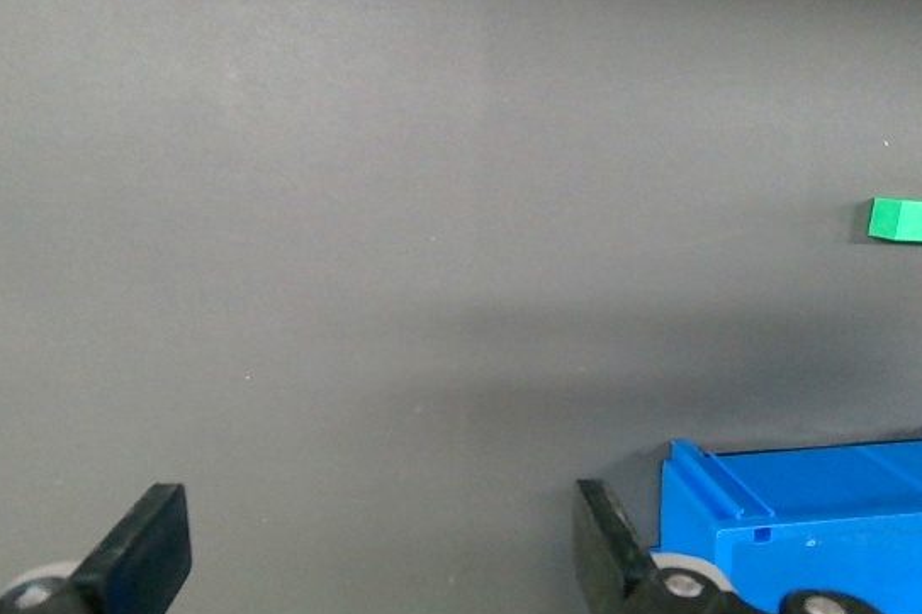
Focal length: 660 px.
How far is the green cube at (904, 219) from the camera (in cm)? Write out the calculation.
Actual size ≈ 3.6 cm
Edge pixels: (903, 242), (905, 201)
Size in pixels = √((905 - 903)² + (242 - 201)²) = 41 px
Depth = focal length × actual size / size in pixels = 660 × 3.6 / 41 = 58.0 cm
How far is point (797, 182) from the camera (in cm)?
59.1
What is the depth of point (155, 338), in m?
0.590
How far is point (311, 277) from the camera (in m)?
0.587
